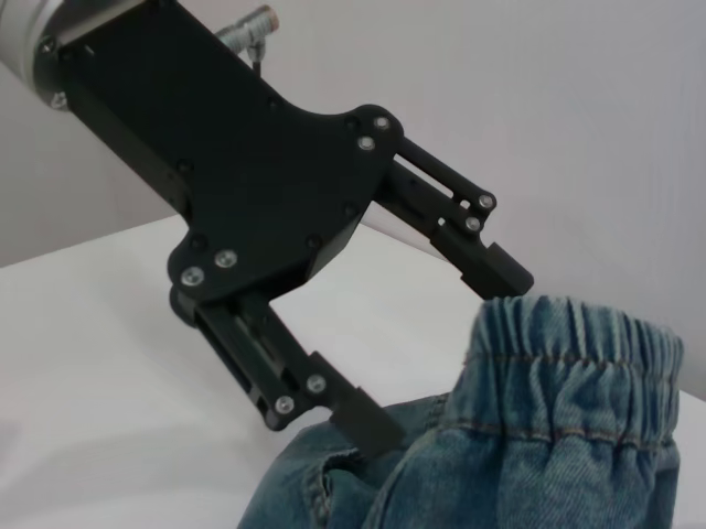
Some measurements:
In camera coordinates, the spot at pixel <551, 246> has a depth of 53.1 cm.
The spot at pixel <611, 20> lies at roughly 42.4 cm from the camera.
The spot at pixel <504, 236> appears at a camera distance of 56.8 cm.
From the look of it, the spot at pixel <327, 170> is 18.7 cm from the camera.
From where the picture was taken, the spot at pixel <289, 53> is about 74.0 cm away.
